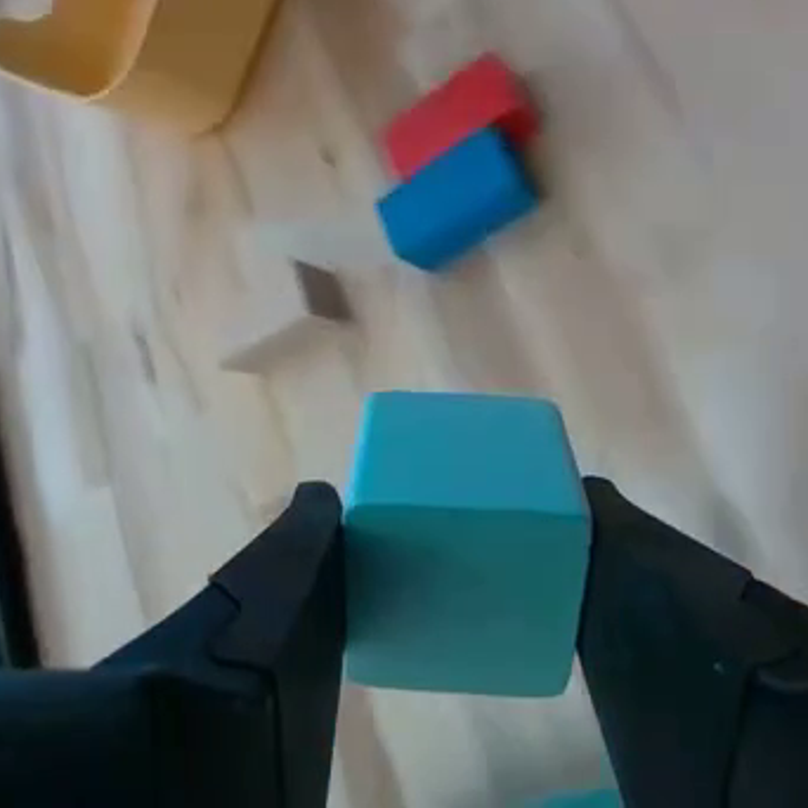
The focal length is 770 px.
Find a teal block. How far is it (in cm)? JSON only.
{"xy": [464, 544], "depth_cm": 9.0}
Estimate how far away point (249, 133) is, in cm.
41.7
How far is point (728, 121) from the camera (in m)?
0.287
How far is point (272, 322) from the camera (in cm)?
35.8
